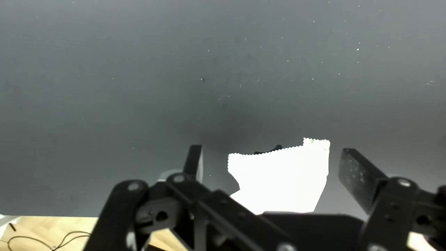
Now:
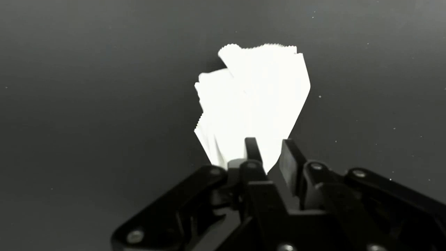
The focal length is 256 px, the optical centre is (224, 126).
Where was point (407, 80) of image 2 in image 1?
out of view
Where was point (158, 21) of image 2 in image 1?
out of view
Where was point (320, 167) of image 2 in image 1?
on the gripper
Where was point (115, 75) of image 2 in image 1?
out of view
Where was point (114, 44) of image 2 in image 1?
out of view
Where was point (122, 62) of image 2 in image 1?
out of view
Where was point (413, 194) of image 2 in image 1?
on the gripper
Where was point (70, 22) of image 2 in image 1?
out of view
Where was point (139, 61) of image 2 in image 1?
out of view
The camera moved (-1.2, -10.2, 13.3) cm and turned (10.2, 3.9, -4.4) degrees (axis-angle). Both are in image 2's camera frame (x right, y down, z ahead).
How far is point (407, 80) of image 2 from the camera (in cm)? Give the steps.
Match in image 1: out of view, so can't triangulate
Estimated depth: about 28.5 cm
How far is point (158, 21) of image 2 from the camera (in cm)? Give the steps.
Match in image 1: out of view, so can't triangulate
Estimated depth: about 26.6 cm
